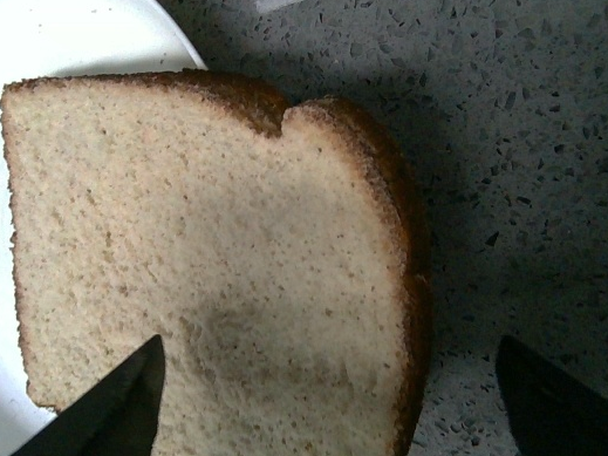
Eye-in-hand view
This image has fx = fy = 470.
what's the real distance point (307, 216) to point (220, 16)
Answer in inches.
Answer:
2.8
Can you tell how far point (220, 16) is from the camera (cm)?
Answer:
12.8
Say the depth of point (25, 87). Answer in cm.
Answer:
13.5
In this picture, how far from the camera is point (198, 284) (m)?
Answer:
0.108
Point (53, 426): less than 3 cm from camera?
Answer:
nope
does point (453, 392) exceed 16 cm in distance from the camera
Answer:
nope
